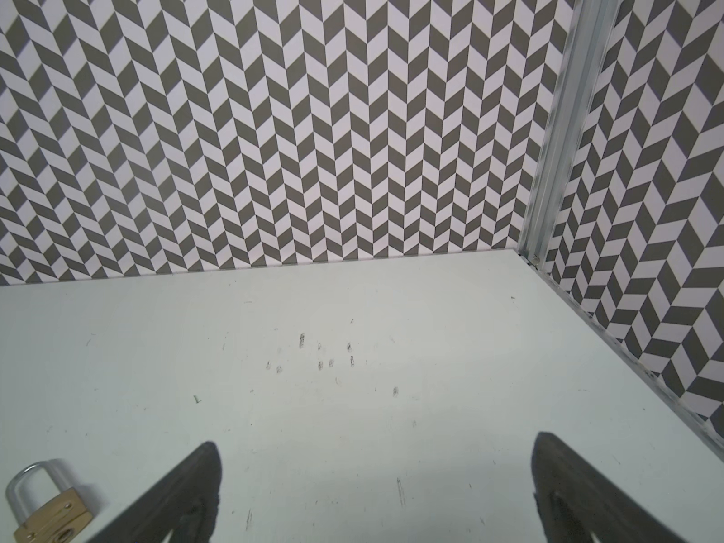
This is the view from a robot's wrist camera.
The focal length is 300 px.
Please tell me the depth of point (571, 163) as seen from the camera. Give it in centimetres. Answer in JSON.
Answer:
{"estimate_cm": 40.3}
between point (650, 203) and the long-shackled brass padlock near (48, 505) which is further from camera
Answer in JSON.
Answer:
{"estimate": "point (650, 203)"}
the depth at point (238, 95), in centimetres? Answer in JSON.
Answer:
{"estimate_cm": 38.3}
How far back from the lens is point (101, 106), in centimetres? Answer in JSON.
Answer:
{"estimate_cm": 38.7}
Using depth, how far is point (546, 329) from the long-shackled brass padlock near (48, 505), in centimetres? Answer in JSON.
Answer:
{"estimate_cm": 41.6}
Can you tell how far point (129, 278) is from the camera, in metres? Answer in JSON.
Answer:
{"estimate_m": 0.444}
